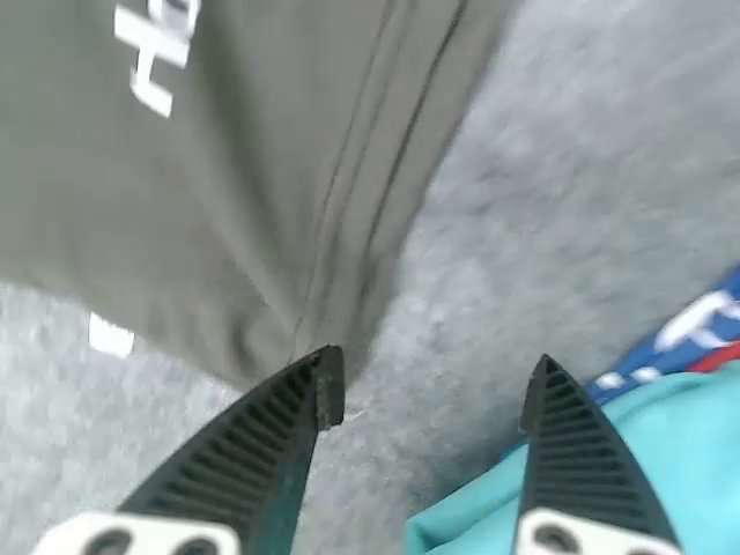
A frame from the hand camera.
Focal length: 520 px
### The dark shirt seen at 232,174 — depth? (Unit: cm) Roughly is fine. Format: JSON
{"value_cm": 17}

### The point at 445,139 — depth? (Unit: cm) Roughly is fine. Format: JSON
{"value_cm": 17}

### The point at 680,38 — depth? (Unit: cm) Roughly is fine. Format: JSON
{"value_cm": 17}

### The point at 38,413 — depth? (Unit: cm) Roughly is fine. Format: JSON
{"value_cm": 20}

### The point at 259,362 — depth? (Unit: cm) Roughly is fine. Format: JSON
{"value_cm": 20}

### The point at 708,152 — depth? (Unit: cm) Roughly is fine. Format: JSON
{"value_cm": 18}

